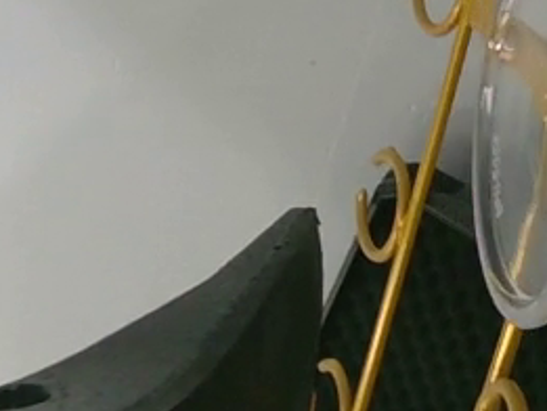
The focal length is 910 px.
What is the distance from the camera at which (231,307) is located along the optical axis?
4.06 inches

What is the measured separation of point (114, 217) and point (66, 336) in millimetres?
126

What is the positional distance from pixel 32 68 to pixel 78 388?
55.3 cm

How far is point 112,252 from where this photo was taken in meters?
0.72

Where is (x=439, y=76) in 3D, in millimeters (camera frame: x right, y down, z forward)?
(119, -92, 636)

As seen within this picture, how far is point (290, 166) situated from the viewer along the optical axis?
2.228 ft

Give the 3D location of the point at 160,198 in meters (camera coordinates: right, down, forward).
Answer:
(-0.077, -0.007, 0.688)

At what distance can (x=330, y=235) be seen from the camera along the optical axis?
2.368 ft

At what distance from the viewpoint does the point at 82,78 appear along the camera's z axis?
61.7 cm

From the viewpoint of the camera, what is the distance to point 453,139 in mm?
671

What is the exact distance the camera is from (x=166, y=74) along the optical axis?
2.032 feet

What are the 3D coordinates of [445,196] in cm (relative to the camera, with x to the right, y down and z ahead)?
(11.8, -0.6, 61.2)

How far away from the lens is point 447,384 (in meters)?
0.71

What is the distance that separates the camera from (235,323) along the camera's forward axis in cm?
9.8
